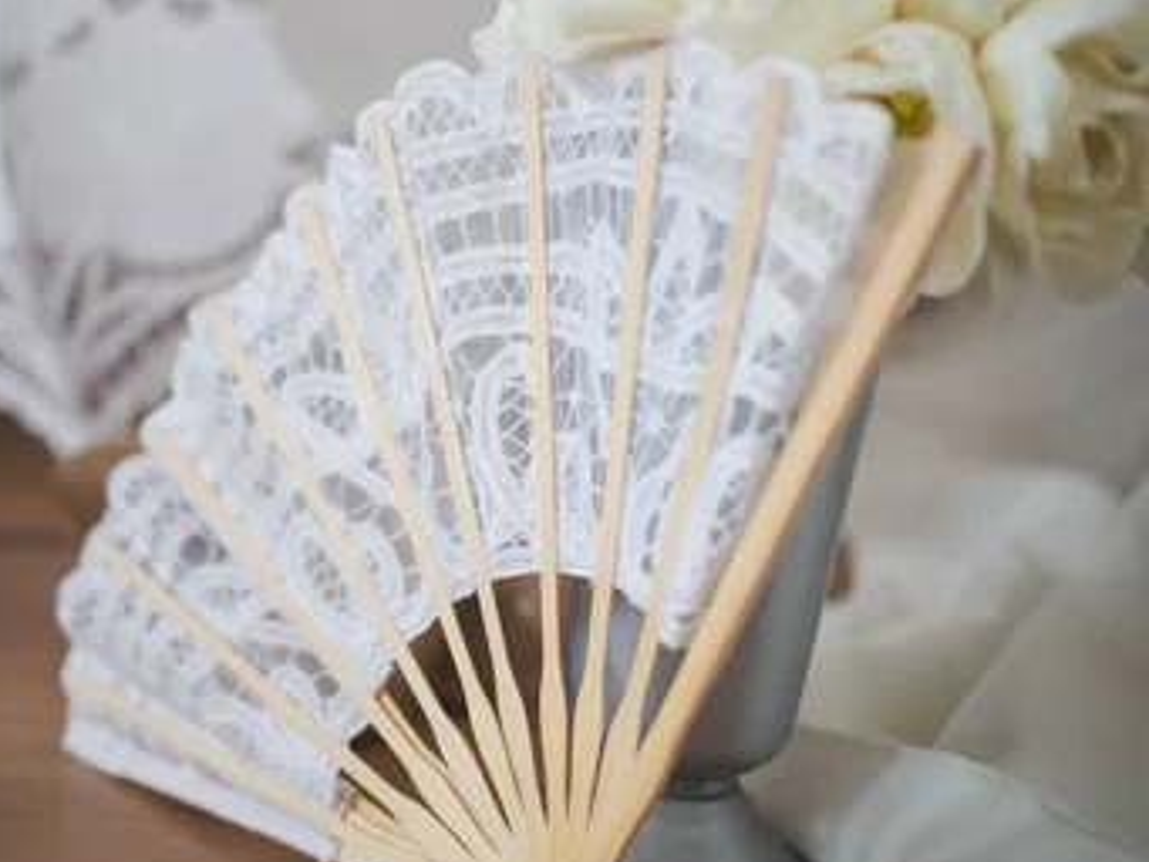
**Question:** Guess how far the lace hand fan located at (476,459) is from the lens.
**Answer:** 28.7 inches.

**Question:** what depth is the gray metal vase at
**Answer:** 29.2 inches.

**Question:** What's the range from the camera to the white rose located at (924,106)?
**Answer:** 26.5 inches.

**Question:** Compute the depth of the wooden fan rib located at (763,537) in camera coordinates.
**Answer:** 26.0 inches.

**Question:** need distance the lace hand fan located at (476,459) to the wooden fan rib located at (763,537)
**Answer:** 3.8 inches.

**Question:** camera to pixel (648,557) distance pls
**Answer:** 27.1 inches.

